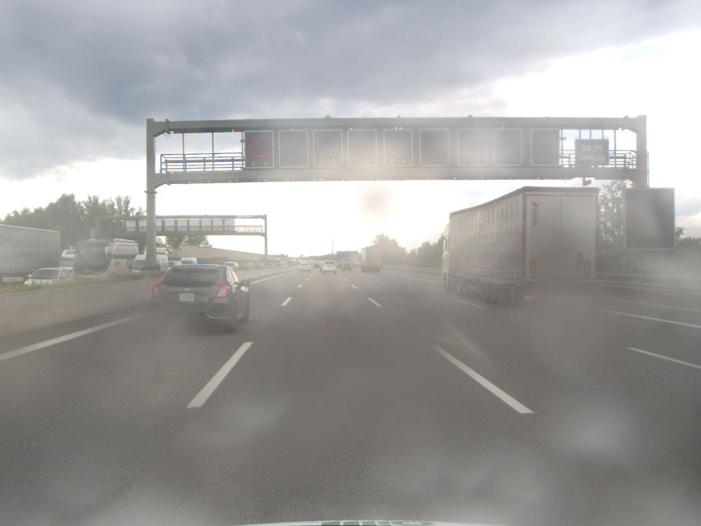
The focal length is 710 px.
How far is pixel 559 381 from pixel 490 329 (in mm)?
7562

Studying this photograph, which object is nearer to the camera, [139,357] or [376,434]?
[376,434]

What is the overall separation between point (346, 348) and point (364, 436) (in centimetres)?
661

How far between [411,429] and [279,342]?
7.42 metres

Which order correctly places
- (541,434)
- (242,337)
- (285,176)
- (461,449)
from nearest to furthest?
(461,449) → (541,434) → (242,337) → (285,176)

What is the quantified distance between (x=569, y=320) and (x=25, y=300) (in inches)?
553

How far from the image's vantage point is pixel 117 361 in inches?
430

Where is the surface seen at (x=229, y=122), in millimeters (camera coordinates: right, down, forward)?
(-6145, -6783, 35842)

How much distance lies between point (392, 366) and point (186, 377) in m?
3.03

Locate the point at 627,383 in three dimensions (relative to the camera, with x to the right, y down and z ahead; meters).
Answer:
(3.62, 1.51, 9.32)

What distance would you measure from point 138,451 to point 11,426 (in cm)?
164

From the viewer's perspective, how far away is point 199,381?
9.21 metres

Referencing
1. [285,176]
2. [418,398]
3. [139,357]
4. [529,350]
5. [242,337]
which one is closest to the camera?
[418,398]

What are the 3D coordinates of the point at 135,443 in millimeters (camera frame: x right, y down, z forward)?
(-1836, 1467, 6012)

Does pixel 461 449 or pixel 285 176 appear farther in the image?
pixel 285 176

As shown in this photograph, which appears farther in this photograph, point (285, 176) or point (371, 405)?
point (285, 176)

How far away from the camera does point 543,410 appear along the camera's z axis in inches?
298

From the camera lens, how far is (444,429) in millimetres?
6622

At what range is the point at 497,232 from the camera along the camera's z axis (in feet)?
90.6

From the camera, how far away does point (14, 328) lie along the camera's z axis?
14.1 m

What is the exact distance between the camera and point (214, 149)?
36247 mm

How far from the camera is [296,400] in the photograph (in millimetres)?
7887

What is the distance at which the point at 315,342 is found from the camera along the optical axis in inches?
540
